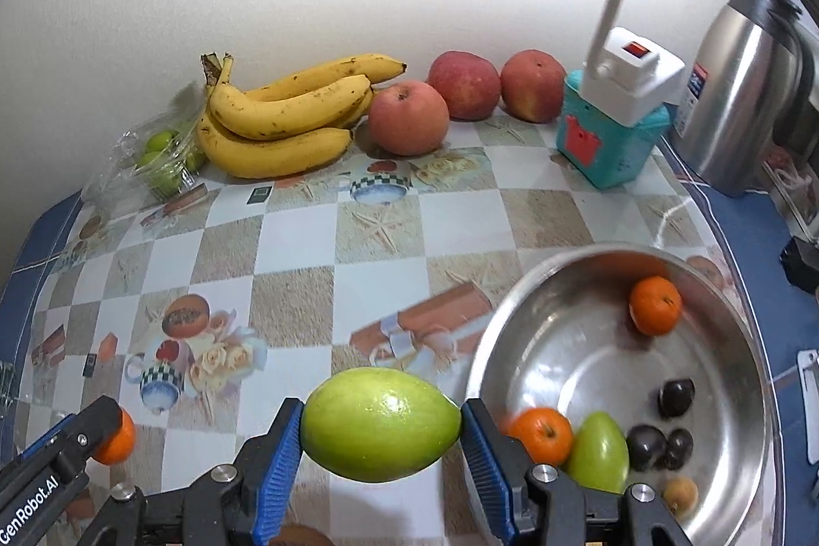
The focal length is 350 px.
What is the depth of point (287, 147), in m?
0.29
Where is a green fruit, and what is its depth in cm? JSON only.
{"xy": [382, 424], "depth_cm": 10.0}
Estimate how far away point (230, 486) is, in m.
0.07
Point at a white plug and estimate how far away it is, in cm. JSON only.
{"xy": [630, 85], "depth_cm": 14.5}
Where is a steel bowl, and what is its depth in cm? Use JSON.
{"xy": [519, 312], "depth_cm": 19.0}
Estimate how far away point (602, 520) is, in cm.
6.0
